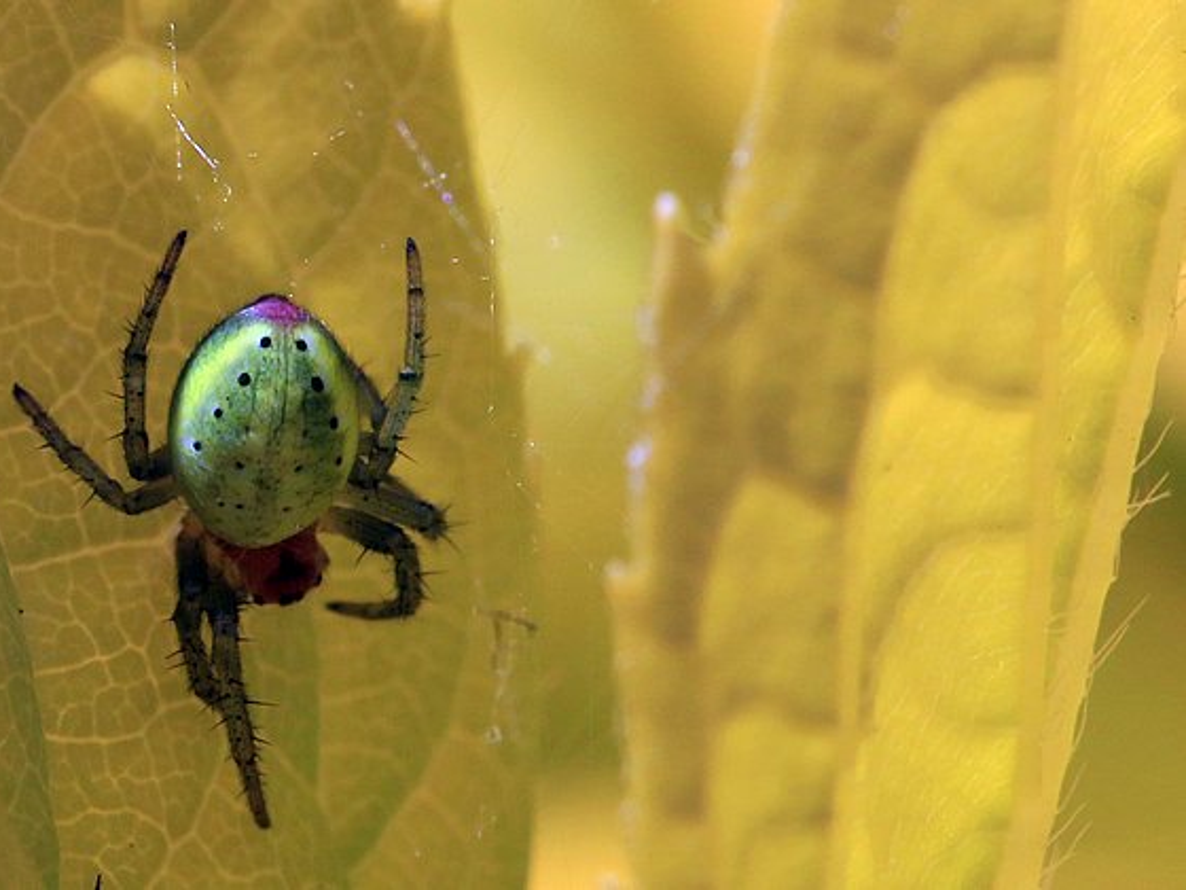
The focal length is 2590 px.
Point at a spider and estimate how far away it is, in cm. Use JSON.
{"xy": [263, 477], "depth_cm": 6.0}
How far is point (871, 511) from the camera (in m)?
0.04
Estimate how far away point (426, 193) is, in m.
0.04
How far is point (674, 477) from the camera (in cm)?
3.6
